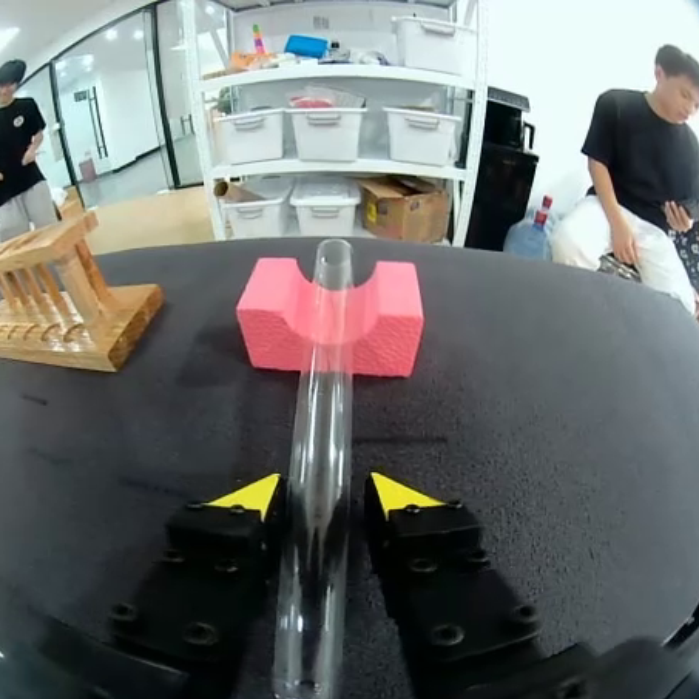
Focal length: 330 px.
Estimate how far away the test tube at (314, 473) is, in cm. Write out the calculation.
Actual span: about 2.1 cm
Edges: (288, 472), (350, 476)
Apparent span = sqrt((350 - 288)^2 + (476 - 472)^2) = 62 px
Distance = focal length * actual span / apparent span = 330 * 2.1 / 62 = 11.2 cm
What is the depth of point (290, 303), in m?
0.143
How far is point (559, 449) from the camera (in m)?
0.125
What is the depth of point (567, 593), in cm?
7.8
